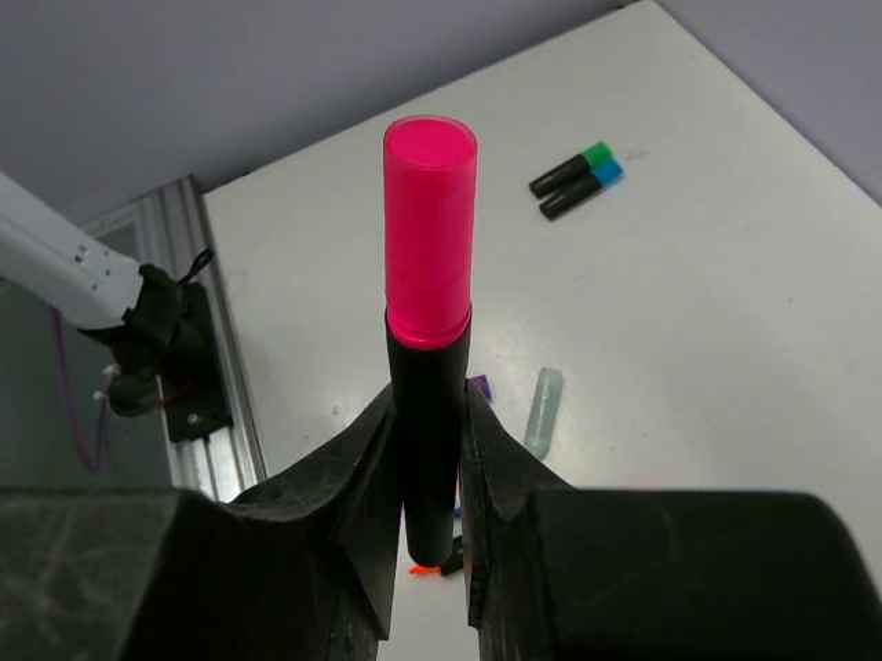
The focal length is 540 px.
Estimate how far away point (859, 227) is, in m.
0.558
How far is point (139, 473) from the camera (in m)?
0.580
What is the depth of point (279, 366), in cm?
61.0
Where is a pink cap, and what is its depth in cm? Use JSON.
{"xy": [430, 152], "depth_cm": 8.1}
